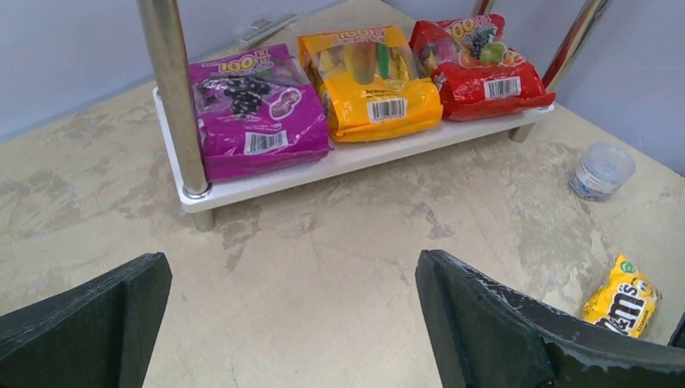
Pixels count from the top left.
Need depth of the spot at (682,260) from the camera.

about 54.6cm

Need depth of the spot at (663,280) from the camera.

about 52.4cm

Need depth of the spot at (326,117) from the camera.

about 47.2cm

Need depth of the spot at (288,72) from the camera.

about 47.2cm

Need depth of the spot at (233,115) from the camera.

about 43.6cm

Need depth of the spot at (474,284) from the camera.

about 10.8cm

